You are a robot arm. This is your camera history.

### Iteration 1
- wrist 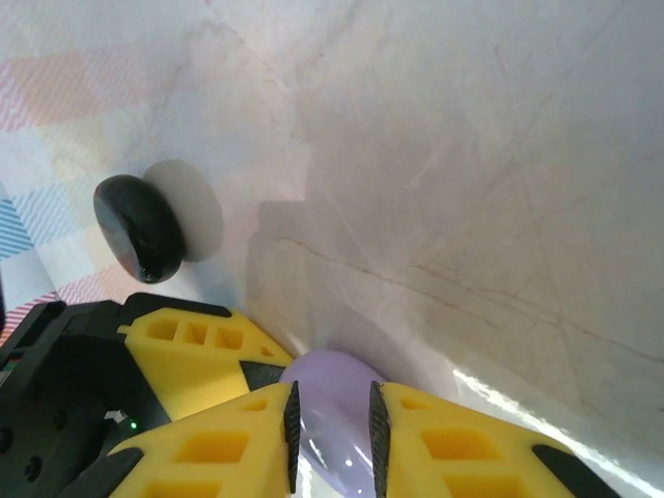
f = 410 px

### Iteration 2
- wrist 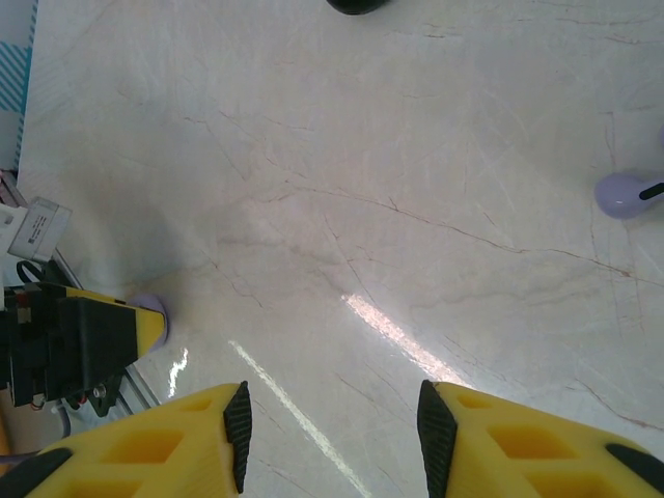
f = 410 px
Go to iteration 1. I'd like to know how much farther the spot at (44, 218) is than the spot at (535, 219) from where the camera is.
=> 34.1 centimetres
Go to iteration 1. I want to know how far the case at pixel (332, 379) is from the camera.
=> 11.3 centimetres
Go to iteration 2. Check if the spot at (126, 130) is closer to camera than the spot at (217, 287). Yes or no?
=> no
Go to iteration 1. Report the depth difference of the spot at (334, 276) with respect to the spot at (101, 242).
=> -17.2 centimetres
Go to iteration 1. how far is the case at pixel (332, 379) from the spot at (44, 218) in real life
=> 41.8 centimetres
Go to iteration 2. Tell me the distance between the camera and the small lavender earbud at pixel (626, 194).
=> 13.4 centimetres
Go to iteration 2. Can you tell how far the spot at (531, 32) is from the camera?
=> 15.9 centimetres
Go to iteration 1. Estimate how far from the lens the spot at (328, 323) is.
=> 12.5 centimetres
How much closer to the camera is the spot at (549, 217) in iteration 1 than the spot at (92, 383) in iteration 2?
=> 20.3 centimetres
